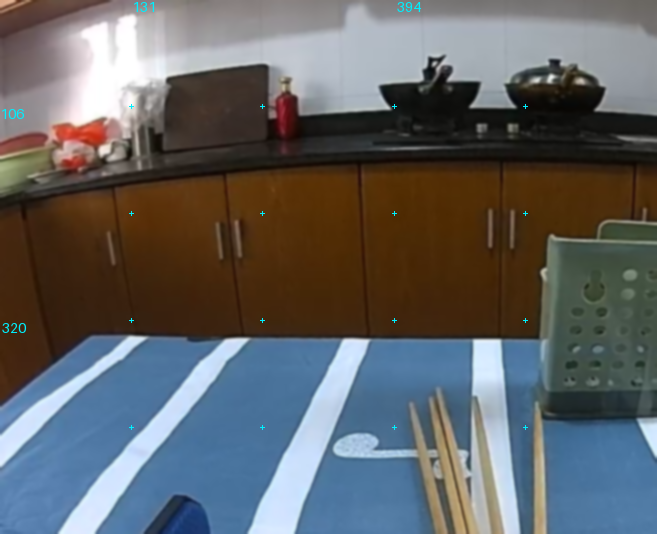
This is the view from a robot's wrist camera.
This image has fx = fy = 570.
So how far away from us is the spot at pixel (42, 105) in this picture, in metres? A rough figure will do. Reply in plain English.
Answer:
The spot at pixel (42, 105) sits 2.2 m from the camera.
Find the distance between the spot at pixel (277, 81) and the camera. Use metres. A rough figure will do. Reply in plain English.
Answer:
The camera's distance to the spot at pixel (277, 81) comes out to 2.0 m.
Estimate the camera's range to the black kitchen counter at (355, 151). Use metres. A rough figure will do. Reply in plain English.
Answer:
Seen from the camera, the black kitchen counter at (355, 151) lies at a depth of 1.5 m.
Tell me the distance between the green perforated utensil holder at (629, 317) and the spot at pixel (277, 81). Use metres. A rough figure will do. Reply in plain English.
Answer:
From the green perforated utensil holder at (629, 317) to the spot at pixel (277, 81) it is 1.9 m.
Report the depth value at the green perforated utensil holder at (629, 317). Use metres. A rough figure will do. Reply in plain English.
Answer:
The distance between the lens and the green perforated utensil holder at (629, 317) is 0.4 m.
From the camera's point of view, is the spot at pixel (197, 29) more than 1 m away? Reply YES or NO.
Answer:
YES
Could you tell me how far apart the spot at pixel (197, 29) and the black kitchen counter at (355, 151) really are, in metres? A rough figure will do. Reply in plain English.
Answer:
distance from the spot at pixel (197, 29) to the black kitchen counter at (355, 151) is roughly 1.0 m
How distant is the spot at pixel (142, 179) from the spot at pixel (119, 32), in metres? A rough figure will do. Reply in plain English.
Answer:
The Euclidean distance from the spot at pixel (119, 32) to the spot at pixel (142, 179) measures 0.9 m.
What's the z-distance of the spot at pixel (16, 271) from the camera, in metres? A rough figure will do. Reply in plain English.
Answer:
The depth of the spot at pixel (16, 271) is 1.7 m.
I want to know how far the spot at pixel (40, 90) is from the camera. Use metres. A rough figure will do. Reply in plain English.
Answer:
The spot at pixel (40, 90) has a depth from the camera of 2.2 m.
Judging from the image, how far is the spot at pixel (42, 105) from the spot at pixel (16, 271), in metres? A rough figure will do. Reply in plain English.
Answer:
The actual distance between the spot at pixel (42, 105) and the spot at pixel (16, 271) is close to 0.9 m.
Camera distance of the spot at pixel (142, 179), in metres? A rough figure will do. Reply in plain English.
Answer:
The camera sees the spot at pixel (142, 179) at a depth of 1.6 m.
